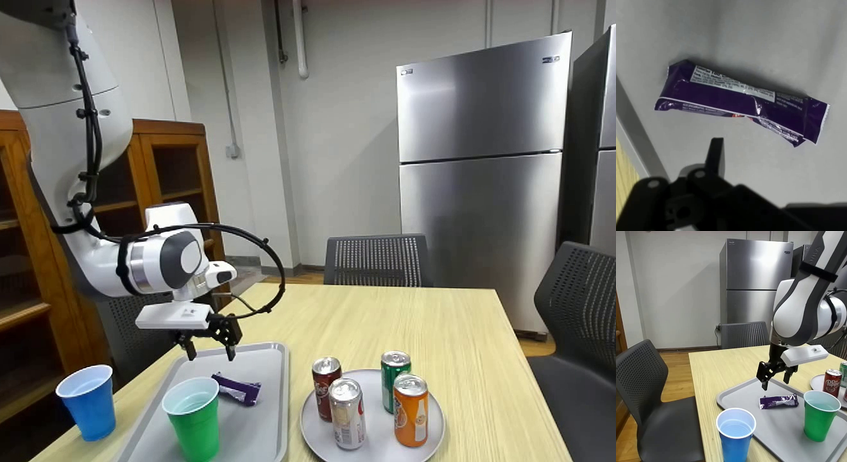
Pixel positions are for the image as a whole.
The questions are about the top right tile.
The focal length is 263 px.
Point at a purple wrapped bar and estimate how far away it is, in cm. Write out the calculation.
Pixel: (740, 99)
Edges: (665, 83), (822, 125)
Apparent size = √((822 - 665)² + (125 - 83)²) = 163 px
Real size ≈ 14.2 cm
Depth = focal length × real size / apparent size = 263 × 14.2 / 163 = 22.9 cm
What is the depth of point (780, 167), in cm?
28.0
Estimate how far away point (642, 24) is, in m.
0.213
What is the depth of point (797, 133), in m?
0.220
